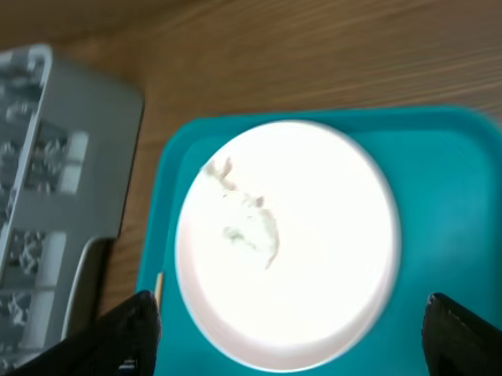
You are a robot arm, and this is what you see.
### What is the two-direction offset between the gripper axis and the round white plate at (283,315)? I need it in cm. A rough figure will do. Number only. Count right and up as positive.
[-1, -14]

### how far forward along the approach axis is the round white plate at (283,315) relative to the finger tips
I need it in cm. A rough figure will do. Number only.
14

